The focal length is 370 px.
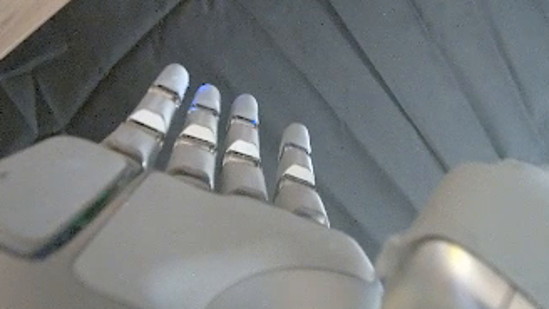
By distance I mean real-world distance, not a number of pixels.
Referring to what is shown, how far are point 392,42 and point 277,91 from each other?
0.192 metres

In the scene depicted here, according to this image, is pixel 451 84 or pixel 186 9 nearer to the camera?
pixel 186 9

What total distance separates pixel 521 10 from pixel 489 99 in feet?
0.458

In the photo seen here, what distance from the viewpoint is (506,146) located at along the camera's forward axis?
2.088 ft

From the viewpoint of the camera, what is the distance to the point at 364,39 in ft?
1.791

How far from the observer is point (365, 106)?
574mm

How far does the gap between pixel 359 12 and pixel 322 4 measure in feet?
0.191

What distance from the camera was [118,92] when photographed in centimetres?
50.9

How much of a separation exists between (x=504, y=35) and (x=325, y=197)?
1.246 feet

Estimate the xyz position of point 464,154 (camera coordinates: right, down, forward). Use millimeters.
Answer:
(323, -2, 627)

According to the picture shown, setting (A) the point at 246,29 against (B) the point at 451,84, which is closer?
(A) the point at 246,29

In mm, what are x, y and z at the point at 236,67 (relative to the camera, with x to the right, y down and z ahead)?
(-53, -117, 525)

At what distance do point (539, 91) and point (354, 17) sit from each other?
1.167 ft

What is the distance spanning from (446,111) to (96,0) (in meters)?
0.541

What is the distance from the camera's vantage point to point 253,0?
0.505 meters

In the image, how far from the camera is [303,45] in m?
0.534

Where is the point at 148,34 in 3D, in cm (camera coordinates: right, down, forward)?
(-17.0, -15.1, 49.3)

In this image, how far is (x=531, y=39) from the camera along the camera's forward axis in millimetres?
589

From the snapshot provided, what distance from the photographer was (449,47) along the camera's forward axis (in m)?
0.572

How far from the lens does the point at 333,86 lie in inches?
21.93
